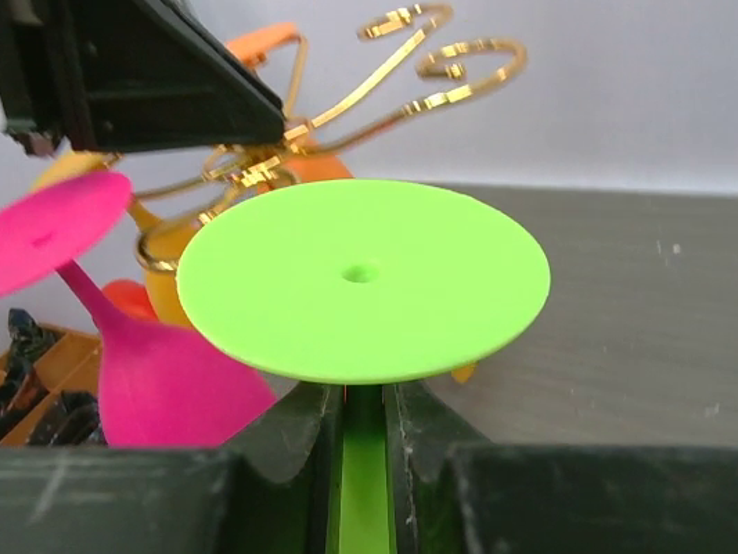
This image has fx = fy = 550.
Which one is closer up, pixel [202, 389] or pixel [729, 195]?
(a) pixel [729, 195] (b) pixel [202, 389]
(b)
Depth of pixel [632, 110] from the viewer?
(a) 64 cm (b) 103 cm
(a)
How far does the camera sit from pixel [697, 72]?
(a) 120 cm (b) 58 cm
(b)
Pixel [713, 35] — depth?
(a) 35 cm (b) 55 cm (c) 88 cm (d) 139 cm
(b)
